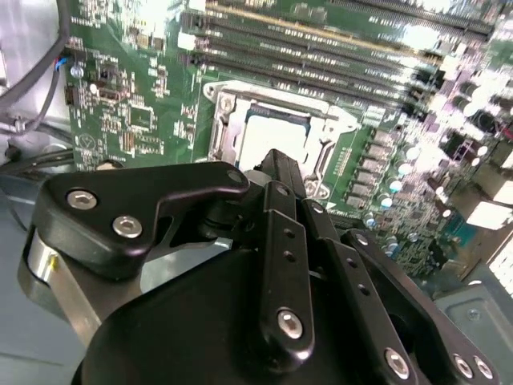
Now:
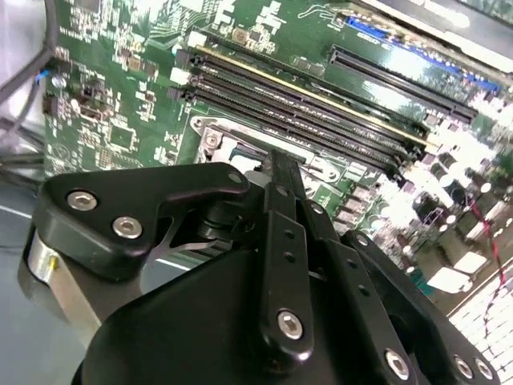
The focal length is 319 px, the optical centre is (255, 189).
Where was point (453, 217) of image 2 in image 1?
[484, 149]
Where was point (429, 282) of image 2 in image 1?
[469, 221]
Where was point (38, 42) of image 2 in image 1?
[54, 38]
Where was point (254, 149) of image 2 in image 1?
[268, 108]
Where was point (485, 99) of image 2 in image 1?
[501, 12]
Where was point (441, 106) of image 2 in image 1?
[453, 27]
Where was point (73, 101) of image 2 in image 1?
[92, 86]
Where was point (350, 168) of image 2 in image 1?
[368, 114]
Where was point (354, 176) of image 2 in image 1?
[373, 122]
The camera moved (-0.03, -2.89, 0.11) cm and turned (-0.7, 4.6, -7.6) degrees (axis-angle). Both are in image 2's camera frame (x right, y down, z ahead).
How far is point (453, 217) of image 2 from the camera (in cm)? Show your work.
Same point in image 1: (484, 149)
Lens distortion: small
Without the rotation = (484, 149) rotated by (0.7, -4.6, 7.6) degrees = (451, 175)
Disparity in y = 175 − 217 = -42 px
Pixels from centre = 175 − 189 = -14 px
Depth = (focal length × move down − pixels from centre × move ahead) ÷ disparity = (319 × (-2.89) − (-14) × 0.11) ÷ (-42) = (-921.91 − (-1.54)) ÷ (-42) = -920.37 ÷ (-42) = 21.9 cm
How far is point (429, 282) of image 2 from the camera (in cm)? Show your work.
Same point in image 1: (469, 221)
Lens distortion: small
Without the rotation = (469, 221) rotated by (0.7, -4.6, 7.6) degrees = (428, 241)
Disparity in y = 241 − 282 = -41 px
Pixels from centre = 241 − 189 = 52 px
Depth = (focal length × move down − pixels from centre × move ahead) ÷ disparity = (319 × (-2.89) − 52 × 0.11) ÷ (-41) = (-921.91 − 5.72) ÷ (-41) = -927.63 ÷ (-41) = 22.6 cm
